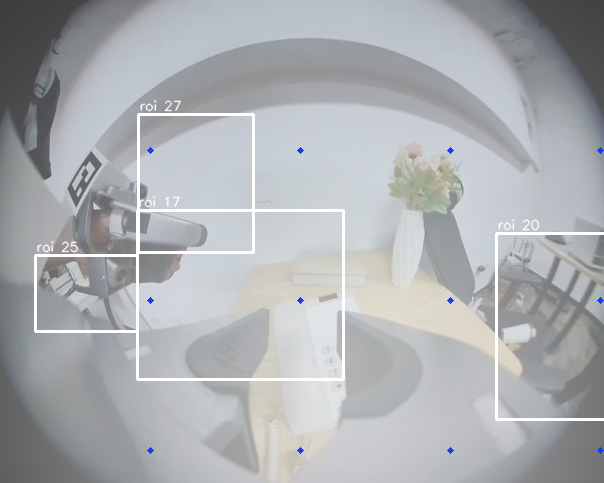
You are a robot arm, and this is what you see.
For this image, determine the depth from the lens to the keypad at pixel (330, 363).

17.0 cm

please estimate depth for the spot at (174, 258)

13.7 cm

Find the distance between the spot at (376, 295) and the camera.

34.8 cm

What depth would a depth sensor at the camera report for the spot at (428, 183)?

22.6 cm

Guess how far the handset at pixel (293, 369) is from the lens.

16.3 cm

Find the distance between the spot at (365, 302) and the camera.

33.5 cm

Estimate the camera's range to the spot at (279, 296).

40.1 cm

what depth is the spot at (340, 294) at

27.6 cm

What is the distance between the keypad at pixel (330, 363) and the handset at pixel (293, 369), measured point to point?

5.5 cm

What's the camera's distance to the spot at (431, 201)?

23.2 cm

